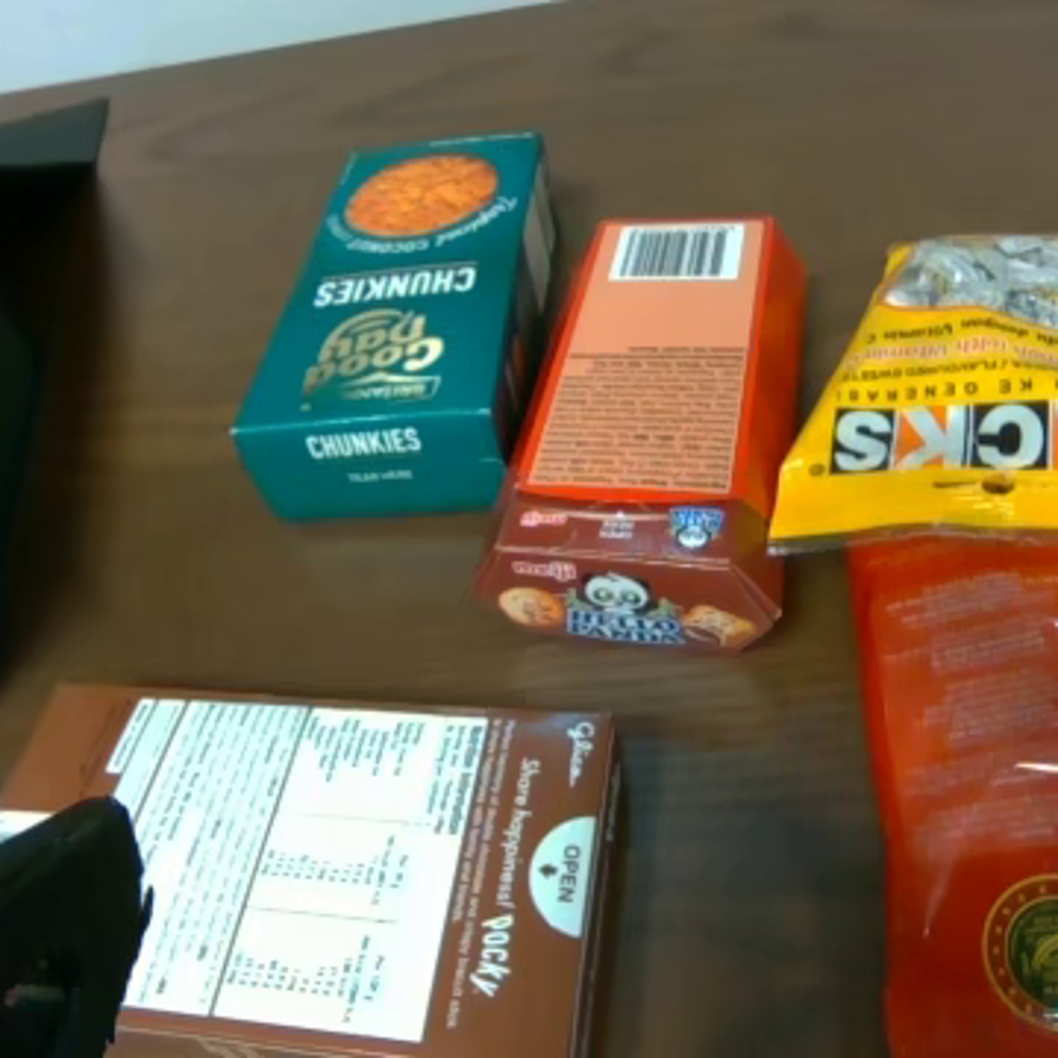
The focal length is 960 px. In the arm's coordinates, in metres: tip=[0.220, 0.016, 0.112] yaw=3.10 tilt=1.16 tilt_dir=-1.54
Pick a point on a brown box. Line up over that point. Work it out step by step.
Brown box: at (627, 556)
Going straight down, the gripper lands: below the picture
Error right in the picture ≈ -0.005 m
Error up in the picture ≈ 0.113 m
Picture right, in the arm's axes = (cos(yaw), sin(yaw)) = (cos(3.10), sin(3.10)) = (-0.999, 0.042)
Picture up, in the arm's axes = (-sin(yaw), cos(yaw)) = (-0.042, -0.999)
Move = error right · picture right + error up · picture up = -0.005 · (-0.999, 0.042) + 0.113 · (-0.042, -0.999) = (0.000, -0.113) m
Goal = tip + move = (0.220, 0.016) + (0.000, -0.113) = (0.220, -0.097) m
Distance to move = √(0.000² + (-0.113)²) = 0.113 m
Lined up before the move (within 0.02 m)? 0.113 ≥ 0.02, so no
